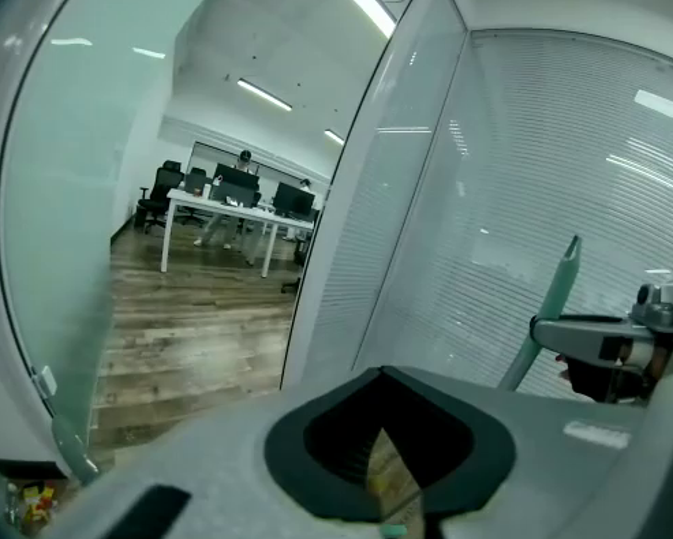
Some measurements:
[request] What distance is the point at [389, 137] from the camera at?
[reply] The point at [389, 137] appears at a camera distance of 0.713 m.
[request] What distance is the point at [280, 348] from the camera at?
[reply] The point at [280, 348] appears at a camera distance of 1.444 m.
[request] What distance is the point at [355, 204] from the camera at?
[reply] The point at [355, 204] appears at a camera distance of 0.745 m.
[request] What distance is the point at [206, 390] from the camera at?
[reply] The point at [206, 390] appears at a camera distance of 0.924 m.
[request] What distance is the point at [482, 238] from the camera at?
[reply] The point at [482, 238] appears at a camera distance of 0.718 m.
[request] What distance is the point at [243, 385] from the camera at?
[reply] The point at [243, 385] appears at a camera distance of 1.044 m.
